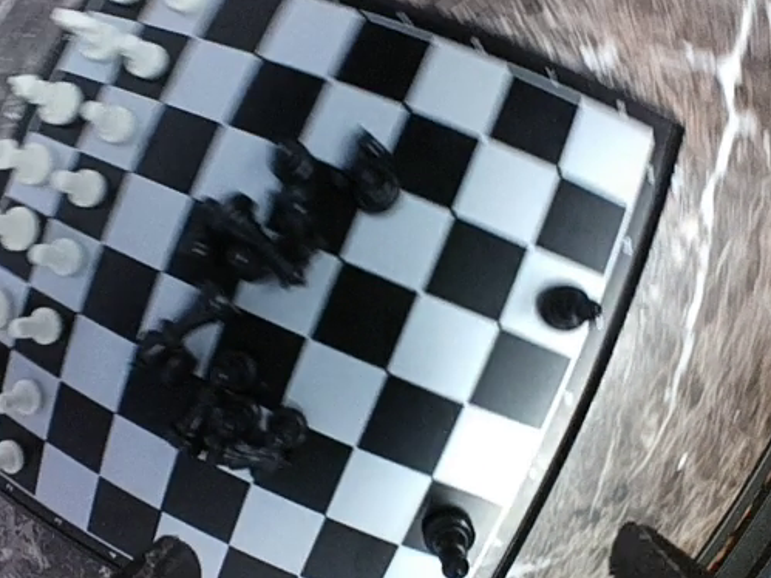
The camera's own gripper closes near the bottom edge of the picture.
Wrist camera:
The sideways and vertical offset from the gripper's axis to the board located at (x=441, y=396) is 1.4 centimeters right and 2.8 centimeters down.
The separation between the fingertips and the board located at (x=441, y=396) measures 10.2 centimeters.
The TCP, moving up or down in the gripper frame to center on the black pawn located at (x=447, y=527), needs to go 7.0 centimeters down.
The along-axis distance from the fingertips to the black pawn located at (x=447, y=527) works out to 6.9 centimeters.
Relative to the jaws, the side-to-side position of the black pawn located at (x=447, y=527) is 1.7 centimeters right.
